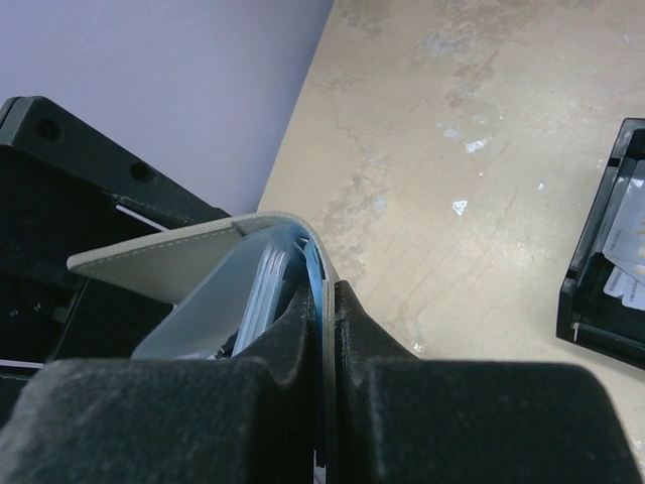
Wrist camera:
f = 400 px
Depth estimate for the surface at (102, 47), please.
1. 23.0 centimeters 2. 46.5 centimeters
2
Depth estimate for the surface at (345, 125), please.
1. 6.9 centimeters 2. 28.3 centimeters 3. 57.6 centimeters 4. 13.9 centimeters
3
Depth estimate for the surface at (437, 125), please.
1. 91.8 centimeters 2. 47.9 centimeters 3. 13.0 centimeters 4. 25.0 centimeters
2
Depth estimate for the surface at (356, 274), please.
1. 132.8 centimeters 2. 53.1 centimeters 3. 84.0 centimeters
2
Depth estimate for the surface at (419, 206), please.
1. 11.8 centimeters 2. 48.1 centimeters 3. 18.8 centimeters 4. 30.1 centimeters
2
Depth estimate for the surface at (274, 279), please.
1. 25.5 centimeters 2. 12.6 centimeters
2
